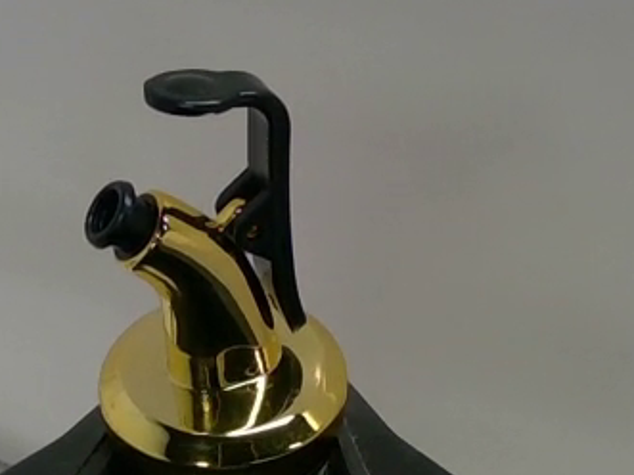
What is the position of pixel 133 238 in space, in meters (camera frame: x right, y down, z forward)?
(-0.021, 0.000, 0.087)

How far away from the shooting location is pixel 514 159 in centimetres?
34.3

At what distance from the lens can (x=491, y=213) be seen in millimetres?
362

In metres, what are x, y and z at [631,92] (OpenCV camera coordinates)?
(0.124, -0.057, 0.313)

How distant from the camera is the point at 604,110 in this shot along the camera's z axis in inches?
12.59

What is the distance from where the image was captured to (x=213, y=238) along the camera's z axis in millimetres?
95

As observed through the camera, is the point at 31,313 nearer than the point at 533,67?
No

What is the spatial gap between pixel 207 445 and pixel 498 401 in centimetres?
35.6

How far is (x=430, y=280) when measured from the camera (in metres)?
0.39

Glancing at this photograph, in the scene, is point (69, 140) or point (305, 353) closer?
point (305, 353)

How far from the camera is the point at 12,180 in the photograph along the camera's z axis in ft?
1.44

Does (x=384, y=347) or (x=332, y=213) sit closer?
(x=332, y=213)

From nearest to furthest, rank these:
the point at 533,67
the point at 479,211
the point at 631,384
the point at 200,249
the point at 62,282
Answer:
the point at 200,249 → the point at 533,67 → the point at 479,211 → the point at 631,384 → the point at 62,282

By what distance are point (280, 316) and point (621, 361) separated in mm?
325

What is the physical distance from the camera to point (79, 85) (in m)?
0.39

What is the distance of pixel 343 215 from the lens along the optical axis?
387 mm

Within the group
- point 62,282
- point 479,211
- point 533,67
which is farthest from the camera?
point 62,282

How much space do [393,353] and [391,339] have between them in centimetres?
1.0

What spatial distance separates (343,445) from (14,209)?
401 millimetres

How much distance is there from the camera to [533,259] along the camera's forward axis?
369 mm

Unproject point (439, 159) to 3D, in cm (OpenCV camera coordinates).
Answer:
(5.6, -3.5, 35.4)

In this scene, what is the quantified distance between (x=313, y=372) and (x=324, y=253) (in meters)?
0.29

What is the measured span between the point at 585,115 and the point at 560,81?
0.02 m
